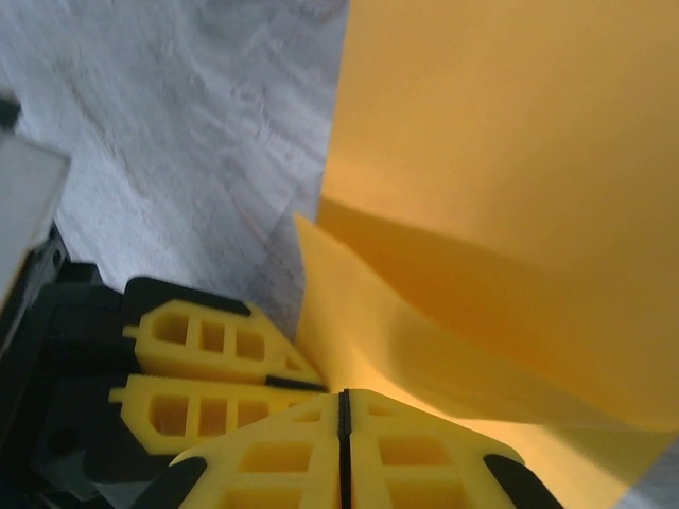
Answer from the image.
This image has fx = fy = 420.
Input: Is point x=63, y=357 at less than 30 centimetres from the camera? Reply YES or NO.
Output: YES
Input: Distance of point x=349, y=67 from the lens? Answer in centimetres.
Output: The camera is 10.7 centimetres from point x=349, y=67.
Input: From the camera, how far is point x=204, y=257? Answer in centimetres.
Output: Somewhere near 18.2 centimetres.
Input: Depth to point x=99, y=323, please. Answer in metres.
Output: Estimated at 0.111 metres.
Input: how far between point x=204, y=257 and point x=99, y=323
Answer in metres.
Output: Just about 0.073 metres.
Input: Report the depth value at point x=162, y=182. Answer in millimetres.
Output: Close to 193 millimetres.
